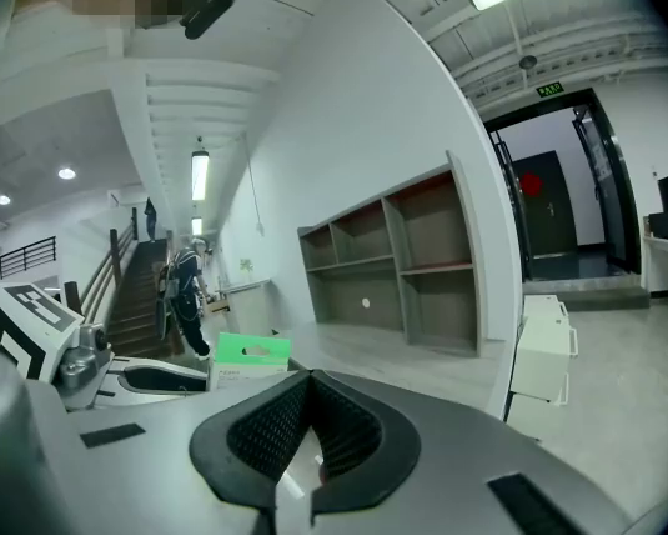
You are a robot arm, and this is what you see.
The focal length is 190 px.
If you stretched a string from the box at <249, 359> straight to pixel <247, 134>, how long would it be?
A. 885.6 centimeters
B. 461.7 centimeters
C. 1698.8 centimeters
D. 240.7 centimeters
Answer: D.
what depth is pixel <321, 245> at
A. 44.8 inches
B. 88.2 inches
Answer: A.
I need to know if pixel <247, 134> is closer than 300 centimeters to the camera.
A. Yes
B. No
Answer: A.
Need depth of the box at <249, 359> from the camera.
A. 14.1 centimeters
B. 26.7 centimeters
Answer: A.
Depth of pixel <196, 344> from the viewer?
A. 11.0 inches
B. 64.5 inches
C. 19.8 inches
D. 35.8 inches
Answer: B.
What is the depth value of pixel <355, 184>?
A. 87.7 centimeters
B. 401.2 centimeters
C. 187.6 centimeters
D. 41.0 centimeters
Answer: A.
